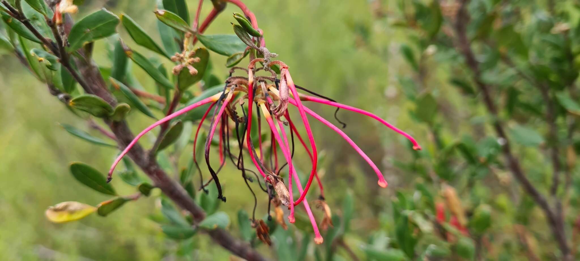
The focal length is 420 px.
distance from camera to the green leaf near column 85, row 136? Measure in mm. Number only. 116
